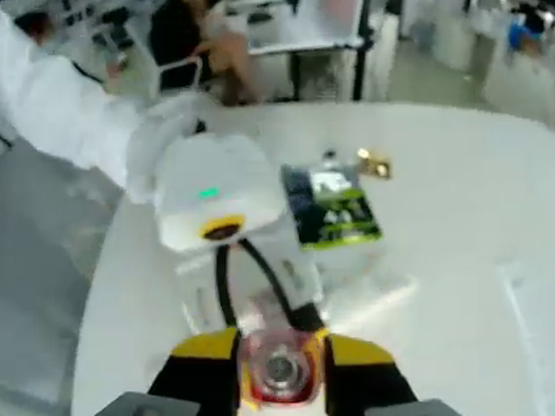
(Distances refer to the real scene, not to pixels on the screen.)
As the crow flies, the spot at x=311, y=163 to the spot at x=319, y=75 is 183.7 centimeters.
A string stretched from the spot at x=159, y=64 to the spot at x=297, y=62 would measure 89.2 centimeters.
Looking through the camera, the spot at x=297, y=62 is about 167.5 centimeters away.
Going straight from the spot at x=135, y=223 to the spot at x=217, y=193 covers 32.6 centimeters.
